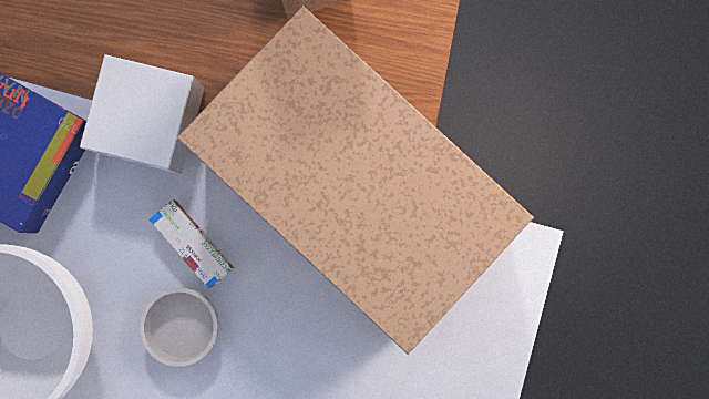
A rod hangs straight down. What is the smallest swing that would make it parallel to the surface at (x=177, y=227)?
90°.
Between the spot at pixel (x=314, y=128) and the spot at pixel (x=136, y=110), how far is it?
134 mm.
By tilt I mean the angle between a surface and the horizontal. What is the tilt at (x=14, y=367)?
38°.
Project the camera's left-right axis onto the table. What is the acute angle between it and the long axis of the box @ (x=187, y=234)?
49°.
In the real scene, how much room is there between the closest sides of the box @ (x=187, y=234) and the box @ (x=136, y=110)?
19 mm.
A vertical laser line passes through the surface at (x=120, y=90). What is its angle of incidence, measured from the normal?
0°.
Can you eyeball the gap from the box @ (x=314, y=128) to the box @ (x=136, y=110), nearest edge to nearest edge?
13 mm.
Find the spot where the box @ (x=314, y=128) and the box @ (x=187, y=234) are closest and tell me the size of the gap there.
39 mm.
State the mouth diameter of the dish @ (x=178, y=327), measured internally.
49 mm.
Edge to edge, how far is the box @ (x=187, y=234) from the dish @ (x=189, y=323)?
6 mm.
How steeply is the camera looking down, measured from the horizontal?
87°.
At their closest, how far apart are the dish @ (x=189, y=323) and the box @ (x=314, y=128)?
73 mm.
